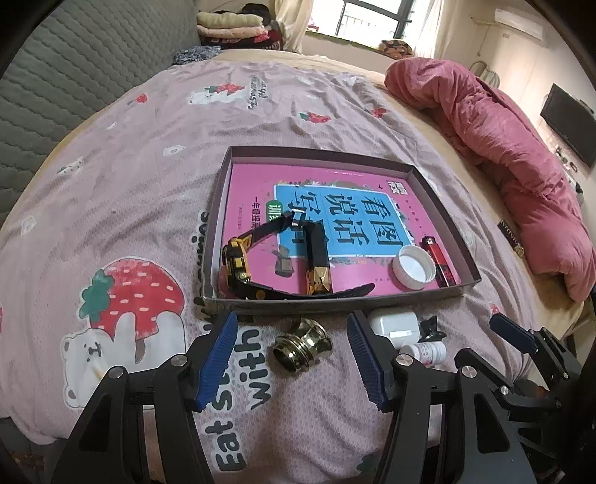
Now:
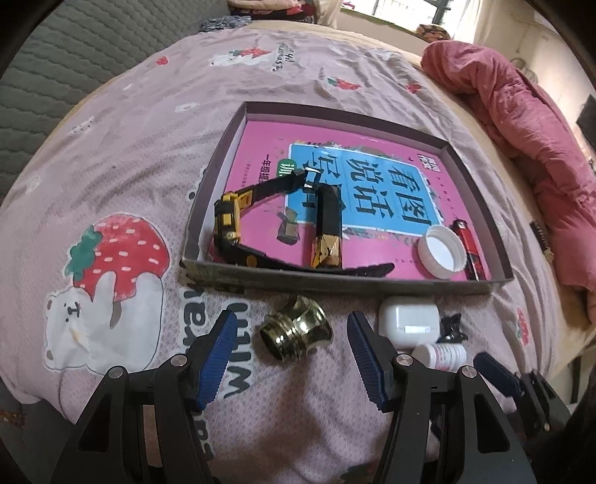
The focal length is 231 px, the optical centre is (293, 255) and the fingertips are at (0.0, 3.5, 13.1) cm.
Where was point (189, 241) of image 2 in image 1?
[206, 283]
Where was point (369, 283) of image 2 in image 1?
[355, 301]
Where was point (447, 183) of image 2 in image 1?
[415, 204]
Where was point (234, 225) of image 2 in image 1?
[244, 267]
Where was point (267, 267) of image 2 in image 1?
[274, 298]
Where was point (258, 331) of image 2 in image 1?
[272, 351]
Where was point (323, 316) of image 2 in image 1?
[324, 332]
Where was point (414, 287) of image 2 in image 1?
[393, 299]
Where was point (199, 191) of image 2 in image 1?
[203, 236]
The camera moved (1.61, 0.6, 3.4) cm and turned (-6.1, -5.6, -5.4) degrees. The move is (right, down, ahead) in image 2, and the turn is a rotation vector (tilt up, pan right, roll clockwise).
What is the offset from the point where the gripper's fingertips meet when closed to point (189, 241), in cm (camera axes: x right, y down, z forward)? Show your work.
In image 1: (206, 283)
Lens distortion: small
Corrected for the turn = (206, 283) rotated by (6.1, 5.6, 5.4) degrees = (230, 251)
Parallax in x = 230 − 189 = 41 px
Pixels from centre = 230 − 293 = -63 px
Depth = (focal length × move right − pixels from centre × move ahead) ÷ parallax = (231 × 1.61 − (-63) × 3.4) ÷ 41 = (371.91 − (-214.2)) ÷ 41 = 586.11 ÷ 41 = 14.3 cm
Right of the camera ≈ -7.0 cm
Down from the camera ≈ -0.9 cm
Offset = (right, down, depth) − fingertips = (-7.0, -0.9, 14.3) − (0.0, 3.5, 13.1) = (-7.0, -4.4, 1.2) cm
Between the fingers? no
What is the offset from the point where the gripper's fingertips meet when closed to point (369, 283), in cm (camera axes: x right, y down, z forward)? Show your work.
In image 1: (355, 301)
Lens distortion: small
Corrected for the turn = (355, 301) rotated by (6.1, 5.6, 5.4) degrees = (375, 284)
Parallax in x = 375 − 369 = 6 px, too small to triangulate
Depth ≈ 14.2 cm
Right of the camera ≈ 4.9 cm
Down from the camera ≈ 1.8 cm
Offset = (right, down, depth) − fingertips = (4.9, 1.8, 14.2) − (0.0, 3.5, 13.1) = (4.9, -1.7, 1.1) cm
Between the fingers? maybe
